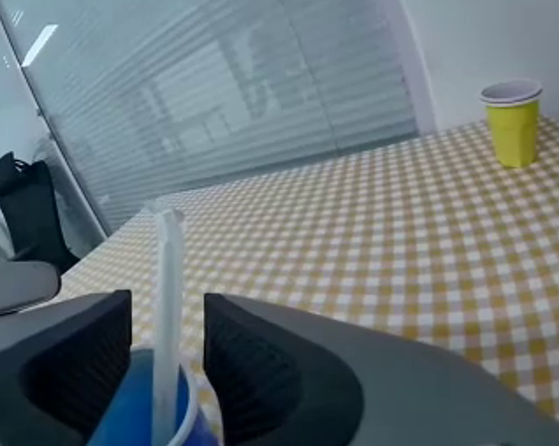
<question>Please tell me whether the white straw @ 169,253 or the surface at 44,13 is farther from the camera.</question>
<answer>the surface at 44,13</answer>
<question>how far away is the surface at 275,292 from the white straw @ 169,253
(Unit: millimeters) Roughly is fine.</question>
<answer>approx. 161 millimeters</answer>
<question>Out of the surface at 196,374 and the surface at 69,123, which one is the farther away?</question>
<answer>the surface at 69,123</answer>
<question>Depth order question: does the surface at 306,181 come after the surface at 57,115 going away from the camera? Return a boolean.</question>
<answer>false</answer>
<question>Depth estimate for the surface at 340,79, please. (Unit: millimeters) Roughly is fine.</question>
<answer>approx. 447 millimeters</answer>
<question>I'd like the distance from the camera to the surface at 275,292. (Unit: millimeters) Roughly is fine.</question>
<answer>approx. 263 millimeters</answer>
